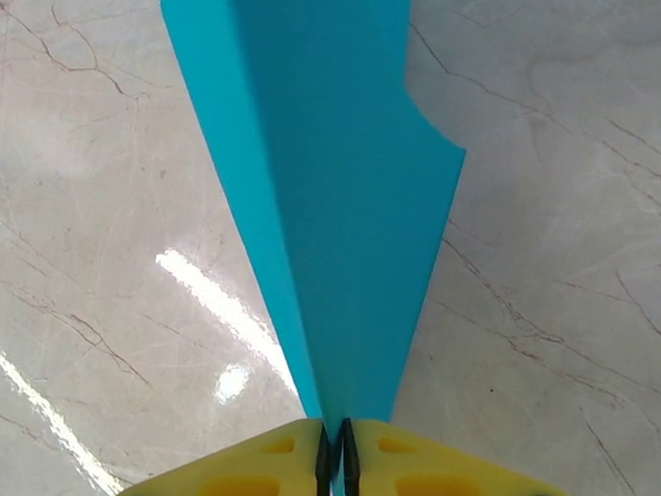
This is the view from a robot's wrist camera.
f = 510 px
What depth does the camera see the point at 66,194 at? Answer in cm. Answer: 14.8
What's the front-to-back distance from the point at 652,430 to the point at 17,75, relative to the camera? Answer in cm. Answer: 4.6
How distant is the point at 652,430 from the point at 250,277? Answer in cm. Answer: 9.7
